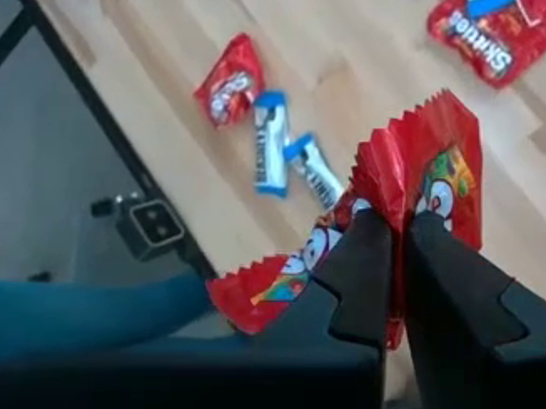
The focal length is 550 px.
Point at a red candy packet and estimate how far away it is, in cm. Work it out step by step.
Location: (232, 85)
Opposite edges: (211, 117), (255, 53)
Apparent size = sqrt((255 - 211)**2 + (117 - 53)**2) = 78 px
Real size ~ 7.0 cm
Distance from the camera = focal length * real size / apparent size = 550 * 7.0 / 78 = 49.4 cm
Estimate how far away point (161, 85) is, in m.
0.53
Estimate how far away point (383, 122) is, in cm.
45.0
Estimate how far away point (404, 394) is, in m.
0.46
